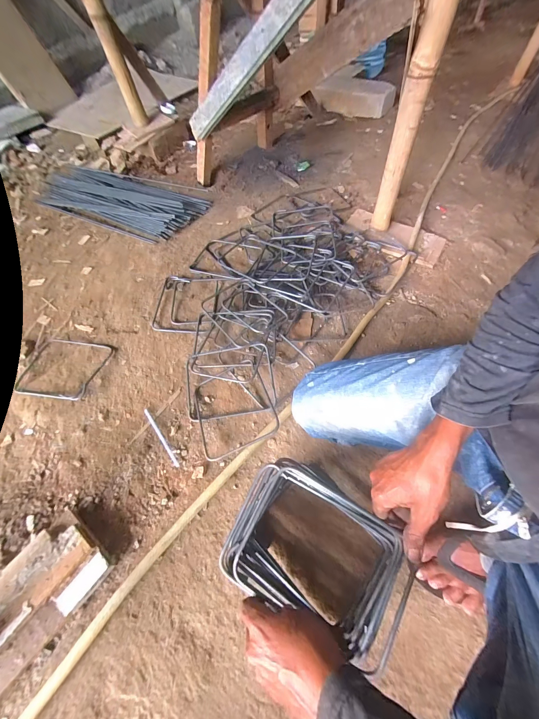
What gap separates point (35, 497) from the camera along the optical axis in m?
0.613

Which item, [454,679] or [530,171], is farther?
[530,171]

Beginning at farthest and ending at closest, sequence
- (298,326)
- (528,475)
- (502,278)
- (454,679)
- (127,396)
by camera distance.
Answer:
(502,278)
(298,326)
(127,396)
(454,679)
(528,475)

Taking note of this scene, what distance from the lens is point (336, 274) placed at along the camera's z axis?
89.7 cm

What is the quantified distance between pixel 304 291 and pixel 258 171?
0.755 meters

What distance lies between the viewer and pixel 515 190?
3.755ft

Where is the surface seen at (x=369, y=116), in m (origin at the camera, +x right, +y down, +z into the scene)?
(0.510, -1.243, 1.459)

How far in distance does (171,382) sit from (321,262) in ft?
1.846

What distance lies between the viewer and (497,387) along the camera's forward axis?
337 millimetres

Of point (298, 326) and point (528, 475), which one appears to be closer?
point (528, 475)

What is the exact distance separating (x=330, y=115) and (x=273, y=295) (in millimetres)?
1289

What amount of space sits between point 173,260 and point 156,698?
1.024m

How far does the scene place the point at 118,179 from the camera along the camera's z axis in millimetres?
1272

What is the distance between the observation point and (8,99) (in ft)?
5.239

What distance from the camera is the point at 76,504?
0.595 meters

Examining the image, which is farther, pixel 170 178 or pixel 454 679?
pixel 170 178

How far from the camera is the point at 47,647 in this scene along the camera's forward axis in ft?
1.528

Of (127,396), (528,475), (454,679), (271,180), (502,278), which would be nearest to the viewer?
(528,475)

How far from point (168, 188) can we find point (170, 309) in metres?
0.662

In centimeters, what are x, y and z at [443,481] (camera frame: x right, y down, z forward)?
(20.8, 14.6, 34.2)

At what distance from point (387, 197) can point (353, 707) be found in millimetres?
1075

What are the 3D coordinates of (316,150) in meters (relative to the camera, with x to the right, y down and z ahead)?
(0.215, -0.963, 1.318)

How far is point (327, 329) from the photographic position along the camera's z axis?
32.25 inches
